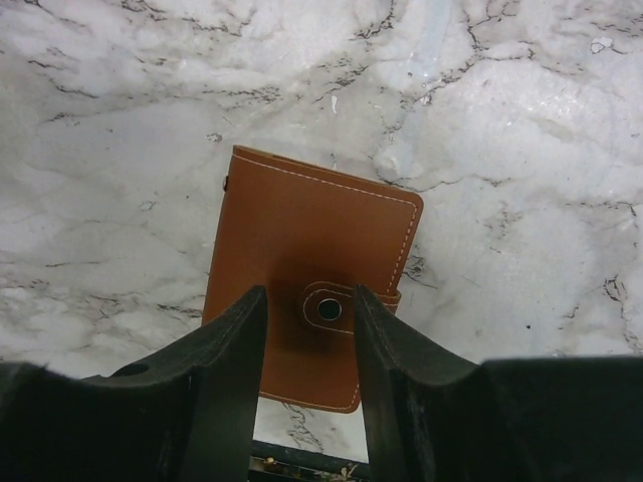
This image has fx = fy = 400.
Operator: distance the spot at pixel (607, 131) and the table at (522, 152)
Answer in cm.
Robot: 3.3 cm.
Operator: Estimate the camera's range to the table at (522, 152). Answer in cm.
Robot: 15.9 cm.
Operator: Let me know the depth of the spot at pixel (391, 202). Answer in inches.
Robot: 5.9 in.
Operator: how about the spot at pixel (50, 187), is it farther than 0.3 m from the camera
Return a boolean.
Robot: False
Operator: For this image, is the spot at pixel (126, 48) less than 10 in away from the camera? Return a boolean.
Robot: True
